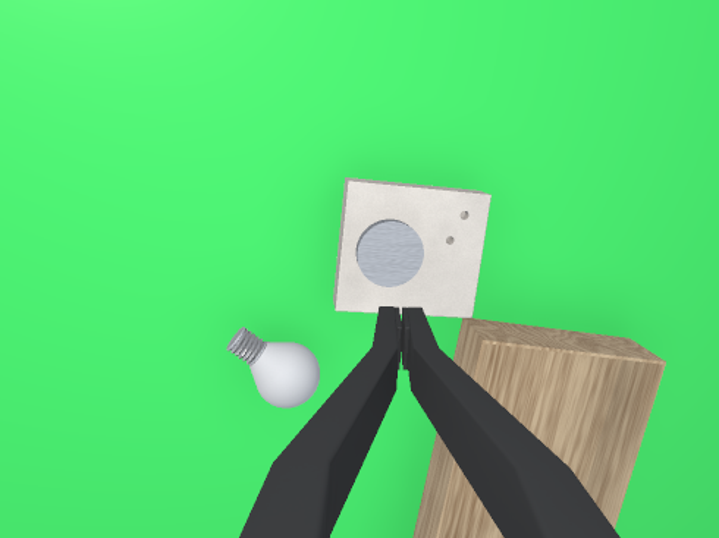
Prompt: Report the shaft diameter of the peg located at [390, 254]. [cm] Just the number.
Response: 3.2

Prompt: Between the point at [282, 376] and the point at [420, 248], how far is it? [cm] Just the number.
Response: 8.8

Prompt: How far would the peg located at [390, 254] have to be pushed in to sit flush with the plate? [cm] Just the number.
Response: 0.6

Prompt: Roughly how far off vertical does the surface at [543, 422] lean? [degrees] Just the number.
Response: 90

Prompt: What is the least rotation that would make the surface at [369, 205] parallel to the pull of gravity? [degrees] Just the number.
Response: 90

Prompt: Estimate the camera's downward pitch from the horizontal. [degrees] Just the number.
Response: 73

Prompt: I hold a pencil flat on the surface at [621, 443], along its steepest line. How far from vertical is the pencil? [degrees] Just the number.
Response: 0

